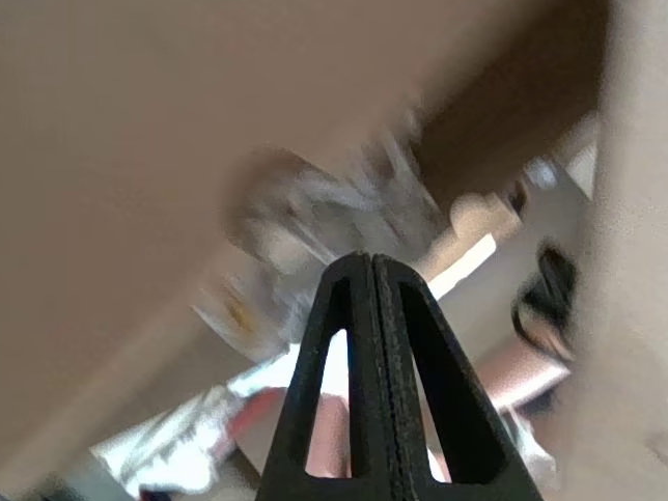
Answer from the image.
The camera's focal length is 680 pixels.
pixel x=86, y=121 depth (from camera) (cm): 18.2
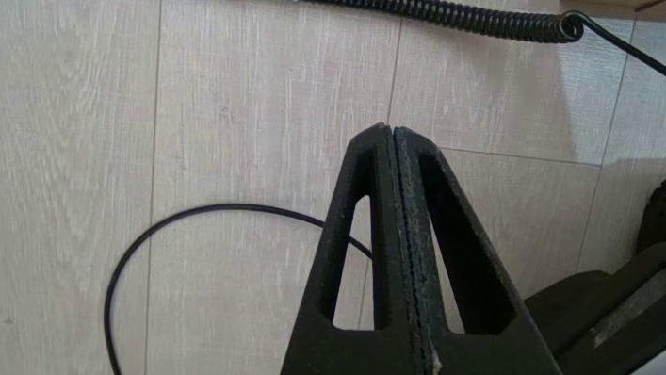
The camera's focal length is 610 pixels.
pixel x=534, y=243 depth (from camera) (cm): 55.7
